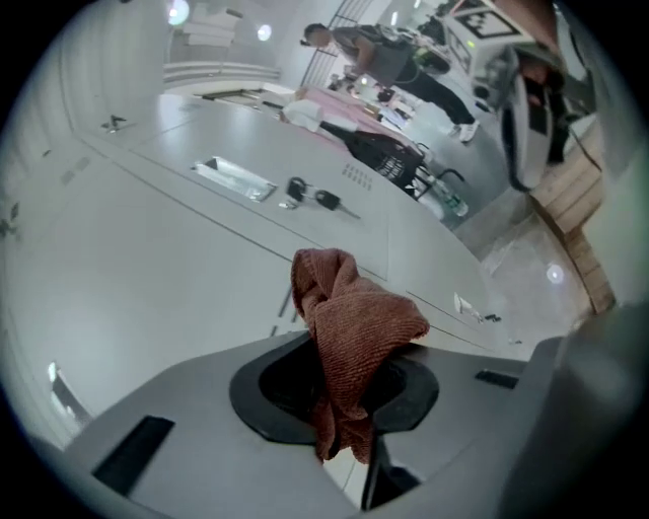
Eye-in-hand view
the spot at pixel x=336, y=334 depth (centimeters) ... 8.5
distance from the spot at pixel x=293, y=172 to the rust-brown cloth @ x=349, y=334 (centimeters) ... 21.6
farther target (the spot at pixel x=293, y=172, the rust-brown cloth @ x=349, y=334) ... spot at pixel x=293, y=172
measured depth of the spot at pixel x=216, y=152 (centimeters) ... 16.5
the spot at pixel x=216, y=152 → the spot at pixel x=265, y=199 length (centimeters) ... 12.2
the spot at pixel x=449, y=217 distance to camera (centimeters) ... 81.2
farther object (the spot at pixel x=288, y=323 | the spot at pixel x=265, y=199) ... spot at pixel x=265, y=199
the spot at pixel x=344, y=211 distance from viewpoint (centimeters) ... 20.4
